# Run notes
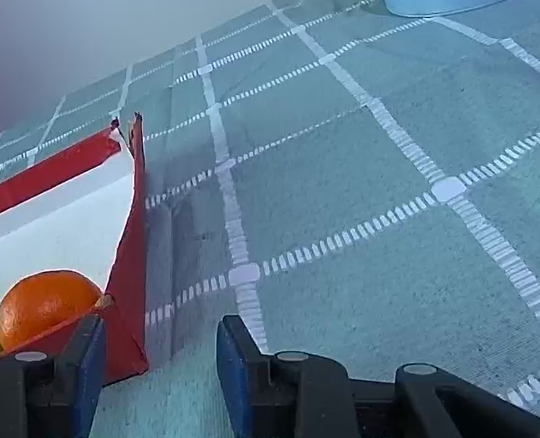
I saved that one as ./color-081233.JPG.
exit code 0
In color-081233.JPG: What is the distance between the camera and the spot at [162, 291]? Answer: 25.2 cm.
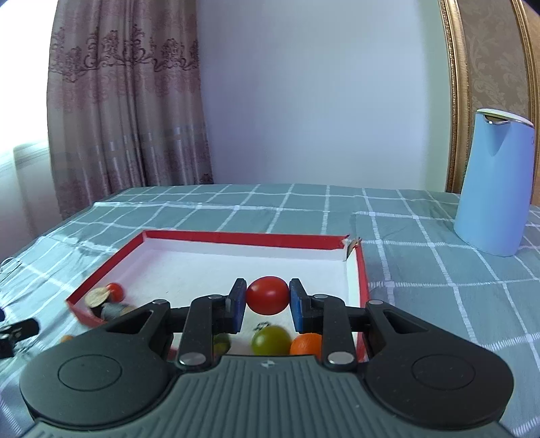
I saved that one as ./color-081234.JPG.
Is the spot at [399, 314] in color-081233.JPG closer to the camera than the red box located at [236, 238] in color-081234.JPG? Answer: Yes.
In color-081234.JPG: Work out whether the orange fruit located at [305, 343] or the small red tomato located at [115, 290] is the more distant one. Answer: The small red tomato.
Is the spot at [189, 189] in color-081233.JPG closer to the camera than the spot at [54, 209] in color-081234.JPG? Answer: Yes.
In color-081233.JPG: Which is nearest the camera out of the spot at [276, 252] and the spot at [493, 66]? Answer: The spot at [276, 252].
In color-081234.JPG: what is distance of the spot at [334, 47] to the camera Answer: 85.3 cm.
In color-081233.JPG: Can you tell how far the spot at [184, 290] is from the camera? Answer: 24.4 cm.
